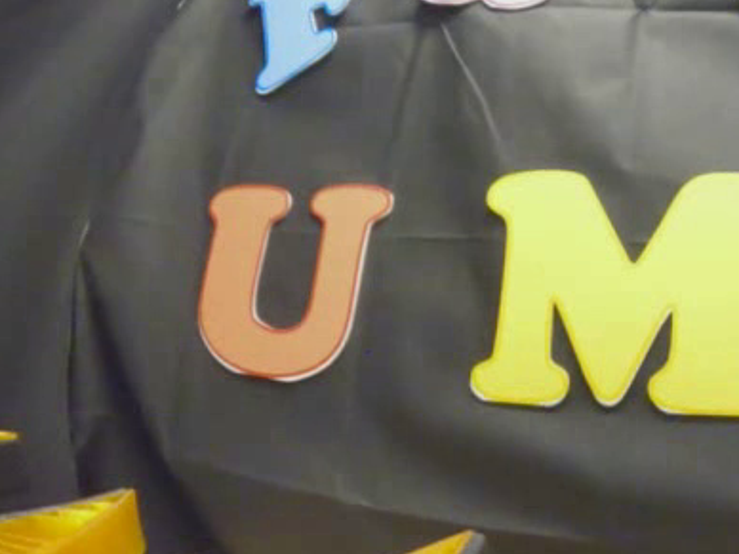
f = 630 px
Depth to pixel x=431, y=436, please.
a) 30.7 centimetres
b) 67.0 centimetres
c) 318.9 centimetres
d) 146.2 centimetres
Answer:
b)
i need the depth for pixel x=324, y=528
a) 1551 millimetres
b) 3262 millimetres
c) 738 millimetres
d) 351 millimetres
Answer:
c)
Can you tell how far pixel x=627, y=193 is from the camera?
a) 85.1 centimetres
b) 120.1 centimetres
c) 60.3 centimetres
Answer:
c)
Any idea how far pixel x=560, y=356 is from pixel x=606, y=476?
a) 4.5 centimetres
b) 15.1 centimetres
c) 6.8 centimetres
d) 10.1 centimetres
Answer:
b)
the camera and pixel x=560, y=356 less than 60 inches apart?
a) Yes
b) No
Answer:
a)
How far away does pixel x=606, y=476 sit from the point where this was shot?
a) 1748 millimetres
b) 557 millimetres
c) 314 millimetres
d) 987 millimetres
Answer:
b)
